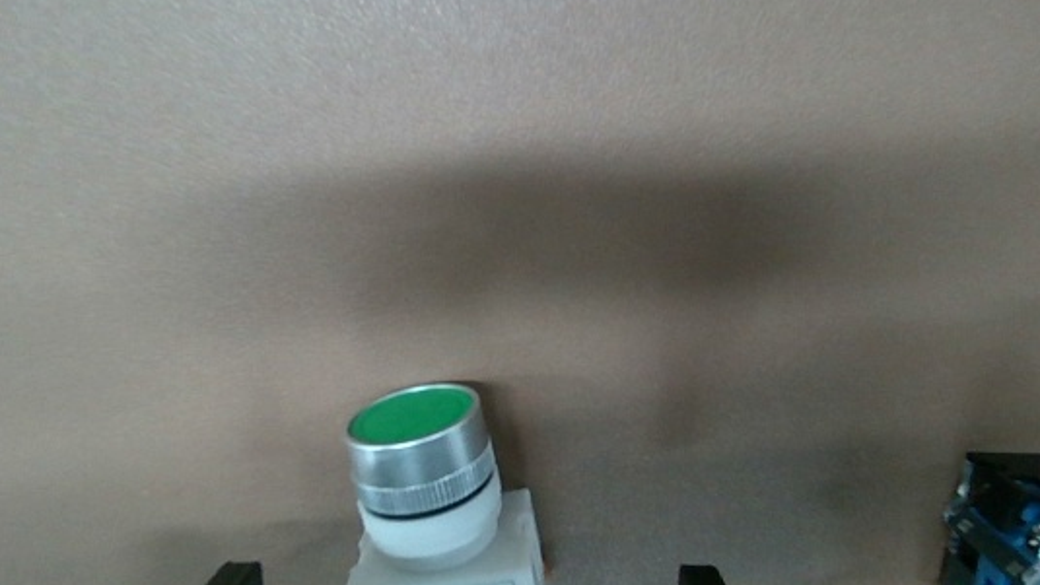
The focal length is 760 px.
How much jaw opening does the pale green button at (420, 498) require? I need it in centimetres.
2.7 centimetres

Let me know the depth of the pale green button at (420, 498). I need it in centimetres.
14.2 centimetres

